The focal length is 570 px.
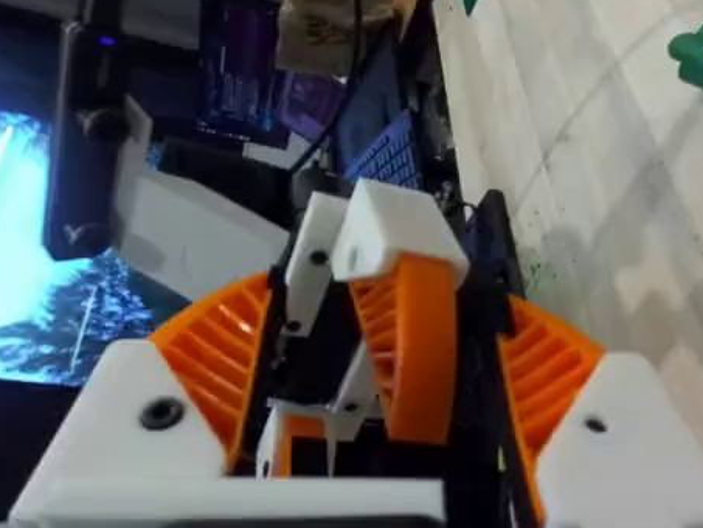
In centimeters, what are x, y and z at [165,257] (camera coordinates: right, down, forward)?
(-9.5, -0.4, 29.3)

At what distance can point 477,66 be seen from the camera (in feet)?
1.96

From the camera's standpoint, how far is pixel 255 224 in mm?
284

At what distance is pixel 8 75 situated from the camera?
2.89 metres

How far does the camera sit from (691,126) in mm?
287

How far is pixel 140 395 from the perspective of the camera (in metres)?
0.15

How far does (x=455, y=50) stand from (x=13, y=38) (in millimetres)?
3010

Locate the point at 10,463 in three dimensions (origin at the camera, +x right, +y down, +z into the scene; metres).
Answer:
(-0.774, 0.454, 1.328)

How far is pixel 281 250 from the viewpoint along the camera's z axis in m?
0.28

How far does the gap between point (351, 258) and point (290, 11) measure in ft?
4.27

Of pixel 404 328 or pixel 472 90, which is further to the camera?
pixel 472 90

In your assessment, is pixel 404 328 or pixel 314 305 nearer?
pixel 404 328

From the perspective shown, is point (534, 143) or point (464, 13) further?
point (464, 13)

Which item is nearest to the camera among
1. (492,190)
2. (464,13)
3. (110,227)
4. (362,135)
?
(110,227)

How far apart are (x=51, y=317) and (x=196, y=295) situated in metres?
2.70

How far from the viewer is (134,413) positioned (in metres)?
0.14

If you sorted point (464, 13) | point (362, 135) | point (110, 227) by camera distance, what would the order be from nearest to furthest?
point (110, 227) < point (464, 13) < point (362, 135)

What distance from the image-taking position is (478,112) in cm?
57.2

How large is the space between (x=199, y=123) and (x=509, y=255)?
196.2cm

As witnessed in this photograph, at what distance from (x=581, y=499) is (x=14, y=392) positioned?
5.065 ft

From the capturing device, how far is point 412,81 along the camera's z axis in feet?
2.53

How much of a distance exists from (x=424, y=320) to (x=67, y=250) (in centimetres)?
20.6

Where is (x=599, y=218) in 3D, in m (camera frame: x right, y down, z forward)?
(0.156, -0.029, 0.350)
